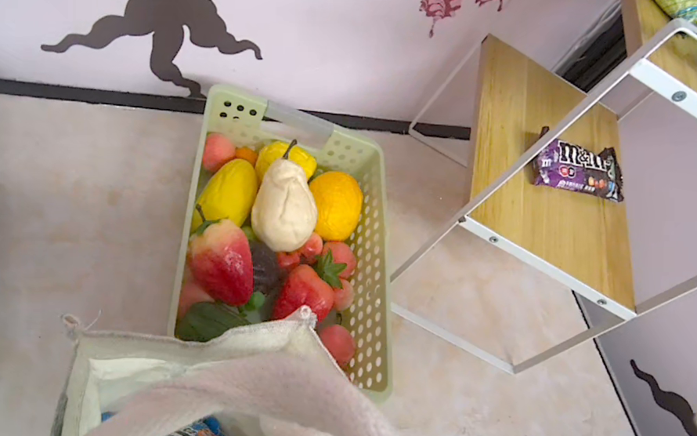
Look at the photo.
How far away from the viewer does the point at column 528, row 70 sit? No need to be exact. Answer in a sentence.
The z-distance from the camera to the point at column 528, row 70 is 0.70 m.

Which is farther out, the point at column 414, row 408 or the point at column 463, row 256? Answer in a sentence.
Between the point at column 414, row 408 and the point at column 463, row 256, the object deeper in the scene is the point at column 463, row 256.

How far does the point at column 489, row 402 lie from the point of view of this shot? No need to be exact. Answer in a sentence.
The point at column 489, row 402 has a depth from the camera of 0.63 m.

